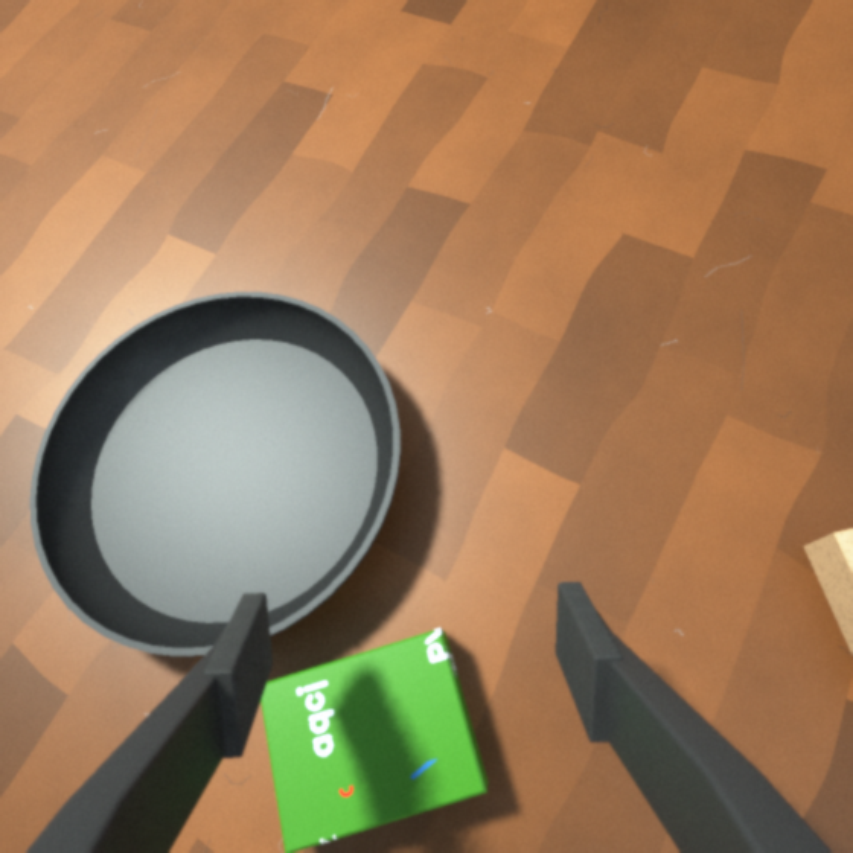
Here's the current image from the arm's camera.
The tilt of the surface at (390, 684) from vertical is 90°.
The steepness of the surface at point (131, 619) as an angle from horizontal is 58°.
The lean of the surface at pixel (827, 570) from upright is 0°.
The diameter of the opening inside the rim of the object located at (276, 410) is 0.135 meters.
